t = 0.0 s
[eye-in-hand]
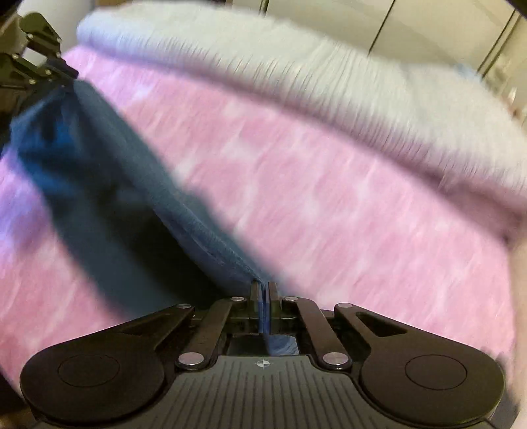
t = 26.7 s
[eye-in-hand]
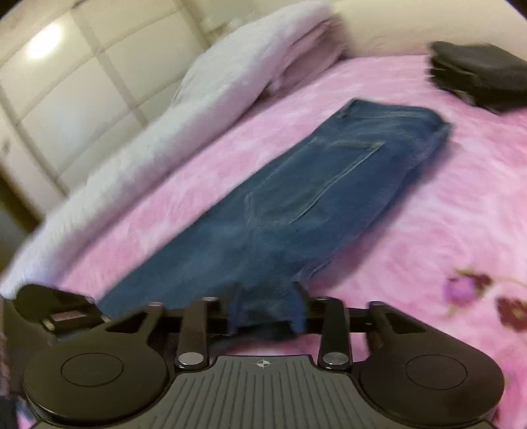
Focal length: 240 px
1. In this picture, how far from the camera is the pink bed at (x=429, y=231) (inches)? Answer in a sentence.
I'd estimate 7.1 inches.
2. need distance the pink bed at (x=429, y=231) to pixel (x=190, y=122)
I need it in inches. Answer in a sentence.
My estimate is 24.7 inches.
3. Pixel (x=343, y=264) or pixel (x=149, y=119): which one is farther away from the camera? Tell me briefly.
Pixel (x=149, y=119), I'd say.
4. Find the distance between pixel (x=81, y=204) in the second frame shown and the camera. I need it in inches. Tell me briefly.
22.8 inches, roughly.
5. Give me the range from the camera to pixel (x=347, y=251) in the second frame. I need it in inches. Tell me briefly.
Roughly 7.4 inches.
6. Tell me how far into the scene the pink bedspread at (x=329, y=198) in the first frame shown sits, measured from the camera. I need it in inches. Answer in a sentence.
The pink bedspread at (x=329, y=198) in the first frame shown sits about 17.9 inches away.
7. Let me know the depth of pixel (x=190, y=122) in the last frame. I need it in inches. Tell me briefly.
Roughly 24.4 inches from the viewpoint.
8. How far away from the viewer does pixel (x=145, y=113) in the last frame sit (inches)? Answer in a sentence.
I'd estimate 63.4 inches.
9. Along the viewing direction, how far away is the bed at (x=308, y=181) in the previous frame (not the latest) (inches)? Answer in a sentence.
The depth is 18.2 inches.
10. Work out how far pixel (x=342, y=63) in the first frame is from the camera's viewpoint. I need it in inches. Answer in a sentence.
The camera is 24.1 inches from pixel (x=342, y=63) in the first frame.
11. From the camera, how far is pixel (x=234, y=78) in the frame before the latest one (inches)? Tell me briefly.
Roughly 22.4 inches.
